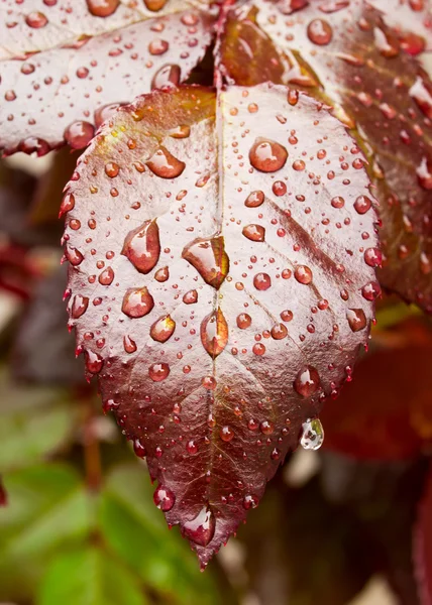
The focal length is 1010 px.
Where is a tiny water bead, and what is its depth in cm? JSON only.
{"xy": [143, 246], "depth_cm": 9.6}
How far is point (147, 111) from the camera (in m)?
0.10
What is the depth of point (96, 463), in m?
0.18
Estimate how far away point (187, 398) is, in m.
0.10
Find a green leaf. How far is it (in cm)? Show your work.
Position in the image: (149, 539)
Edge pixels: (107, 478), (196, 602)
Apparent size = √((196 − 107)² + (602 − 478)²) = 153 px
Physical size ≈ 2.6 cm
Depth = focal length × physical size / apparent size = 1010 × 2.6 / 153 = 17.2 cm
